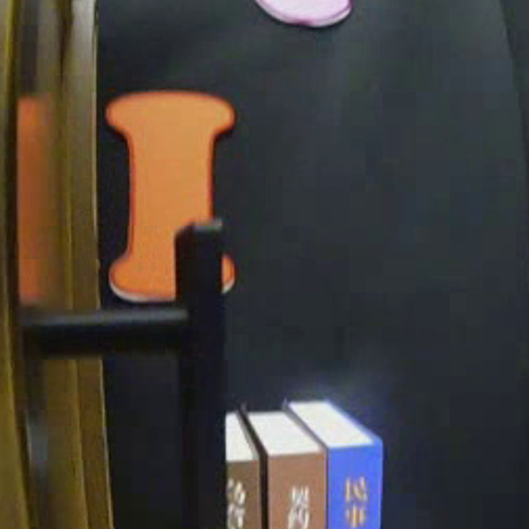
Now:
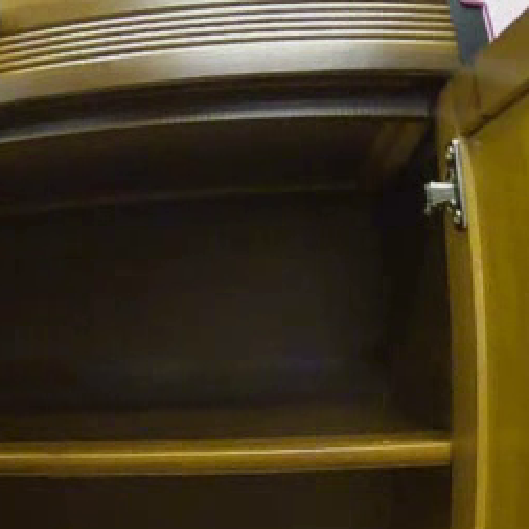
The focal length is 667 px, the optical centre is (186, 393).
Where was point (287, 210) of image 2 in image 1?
out of view
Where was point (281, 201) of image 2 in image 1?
out of view
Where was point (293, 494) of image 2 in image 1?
hidden
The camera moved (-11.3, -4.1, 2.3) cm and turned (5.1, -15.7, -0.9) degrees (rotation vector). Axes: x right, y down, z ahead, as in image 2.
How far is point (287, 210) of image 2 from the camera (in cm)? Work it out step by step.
In image 1: out of view, so can't triangulate
Estimated depth ≈ 61.8 cm
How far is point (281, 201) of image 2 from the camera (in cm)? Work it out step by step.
In image 1: out of view, so can't triangulate
Estimated depth ≈ 61.5 cm
